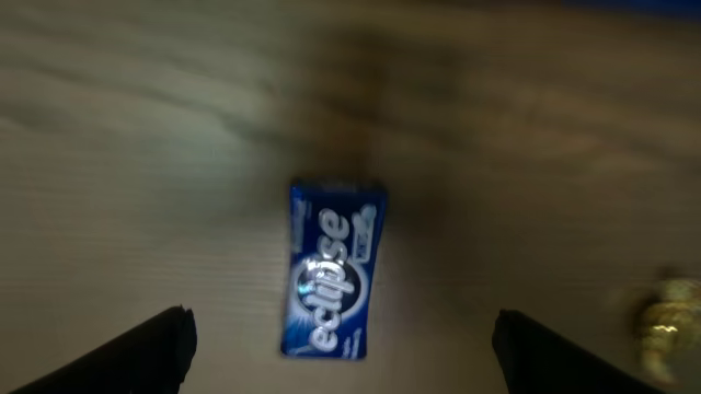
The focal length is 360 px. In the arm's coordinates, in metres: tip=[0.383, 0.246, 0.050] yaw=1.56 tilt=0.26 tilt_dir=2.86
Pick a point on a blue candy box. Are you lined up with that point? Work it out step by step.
Blue candy box: pixel (332, 268)
Spot straight below the gripper: (343, 254)
Offset right in the picture: about -0.004 m
Offset up in the picture: about -0.005 m
Picture right, in the arm's axes = (cos(yaw), sin(yaw)) = (cos(1.56), sin(1.56)) = (0.011, 1.000)
Picture up, in the arm's axes = (-sin(yaw), cos(yaw)) = (-1.000, 0.011)
Move = offset right * picture right + offset up * picture up = -0.004 * (0.011, 1.000) + (-0.005) * (-1.000, 0.011) = (0.005, -0.004) m
Target = tip + move = (0.383, 0.246) + (0.005, -0.004) = (0.388, 0.242) m
Length of the move = sqrt(0.005^2 + (-0.004)^2) = 0.006 m
Lined up (within 0.02 m)? 0.006 < 0.02, so yes
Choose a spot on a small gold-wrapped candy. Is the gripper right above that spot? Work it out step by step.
Small gold-wrapped candy: pixel (668, 312)
Spot straight below the gripper: (343, 254)
Offset right in the picture: about 0.163 m
Offset up in the picture: about -0.038 m
Picture right, in the arm's axes = (cos(yaw), sin(yaw)) = (cos(1.56), sin(1.56)) = (0.011, 1.000)
Picture up, in the arm's axes = (-sin(yaw), cos(yaw)) = (-1.000, 0.011)
Move = offset right * picture right + offset up * picture up = 0.163 * (0.011, 1.000) + (-0.038) * (-1.000, 0.011) = (0.040, 0.163) m
Target = tip + move = (0.383, 0.246) + (0.040, 0.163) = (0.423, 0.409) m
Length of the move = sqrt(0.040^2 + 0.163^2) = 0.168 m
Lined up (within 0.02 m)? 0.168 >= 0.02, so no
